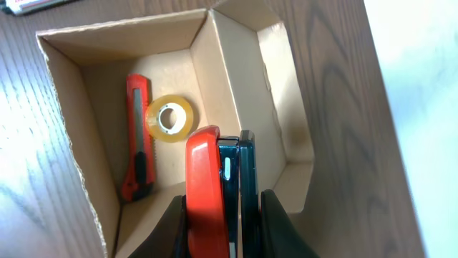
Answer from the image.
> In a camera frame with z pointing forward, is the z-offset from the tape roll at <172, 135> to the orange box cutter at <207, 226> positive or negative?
Negative
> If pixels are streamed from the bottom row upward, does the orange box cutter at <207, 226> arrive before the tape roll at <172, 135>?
Yes
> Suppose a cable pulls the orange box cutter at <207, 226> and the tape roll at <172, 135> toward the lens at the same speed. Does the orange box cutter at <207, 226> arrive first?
Yes
